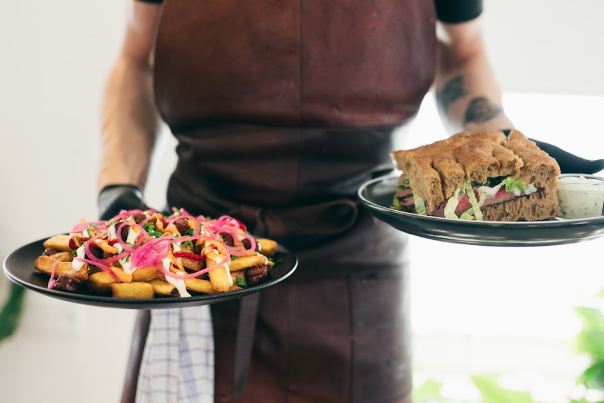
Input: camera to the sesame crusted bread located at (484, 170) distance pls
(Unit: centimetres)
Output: 83.8
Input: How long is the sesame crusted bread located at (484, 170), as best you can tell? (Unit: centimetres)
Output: 17.6
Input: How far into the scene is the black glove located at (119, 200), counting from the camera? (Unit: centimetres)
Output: 87.4
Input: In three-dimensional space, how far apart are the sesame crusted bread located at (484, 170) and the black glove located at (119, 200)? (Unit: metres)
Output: 0.400
